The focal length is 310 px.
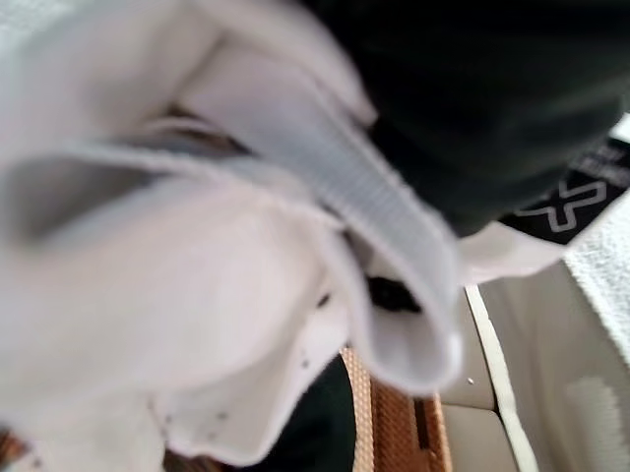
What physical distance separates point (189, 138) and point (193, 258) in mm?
24

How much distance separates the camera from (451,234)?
6.6 cm

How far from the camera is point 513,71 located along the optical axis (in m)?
0.04

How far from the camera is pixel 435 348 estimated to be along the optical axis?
0.223 feet

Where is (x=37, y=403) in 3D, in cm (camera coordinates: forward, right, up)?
(6.7, -6.1, -3.3)

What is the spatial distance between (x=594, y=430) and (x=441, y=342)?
1.201ft

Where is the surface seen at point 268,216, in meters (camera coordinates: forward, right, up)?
(0.062, -0.011, 0.008)

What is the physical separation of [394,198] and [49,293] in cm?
7.0

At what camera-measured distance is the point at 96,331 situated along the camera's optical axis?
0.212 ft

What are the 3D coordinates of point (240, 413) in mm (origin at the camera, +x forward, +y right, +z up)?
(83, -21, -43)

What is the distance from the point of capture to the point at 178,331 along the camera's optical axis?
0.225ft

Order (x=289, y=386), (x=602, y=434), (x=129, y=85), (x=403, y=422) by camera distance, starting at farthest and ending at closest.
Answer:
(x=403, y=422), (x=602, y=434), (x=289, y=386), (x=129, y=85)

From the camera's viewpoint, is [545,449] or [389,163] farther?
[545,449]

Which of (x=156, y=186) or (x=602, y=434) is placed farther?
(x=602, y=434)

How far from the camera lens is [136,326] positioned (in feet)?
0.22

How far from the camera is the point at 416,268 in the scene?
6.1 cm

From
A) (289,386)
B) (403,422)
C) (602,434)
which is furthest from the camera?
(403,422)

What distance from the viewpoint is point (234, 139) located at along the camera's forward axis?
61mm

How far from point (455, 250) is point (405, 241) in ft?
0.04

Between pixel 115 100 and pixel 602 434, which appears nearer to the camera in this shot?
pixel 115 100

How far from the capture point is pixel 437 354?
2.67 inches

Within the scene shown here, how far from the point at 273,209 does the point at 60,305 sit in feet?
0.15
